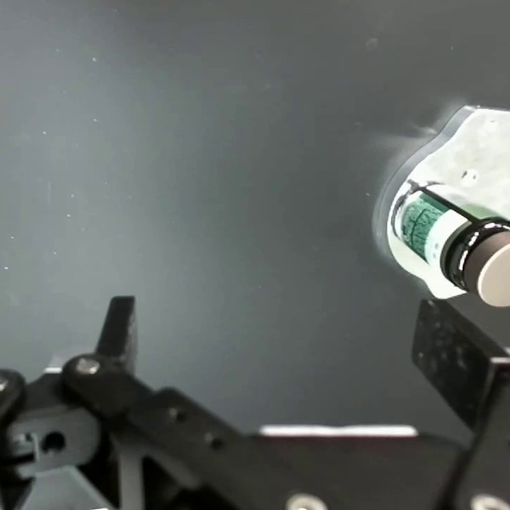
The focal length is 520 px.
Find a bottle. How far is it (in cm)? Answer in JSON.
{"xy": [457, 234], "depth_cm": 39.6}
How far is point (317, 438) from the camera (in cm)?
9.5
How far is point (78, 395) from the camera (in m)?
0.10
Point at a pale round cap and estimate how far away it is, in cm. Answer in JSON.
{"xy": [508, 263], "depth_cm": 36.9}
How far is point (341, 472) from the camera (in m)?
0.09
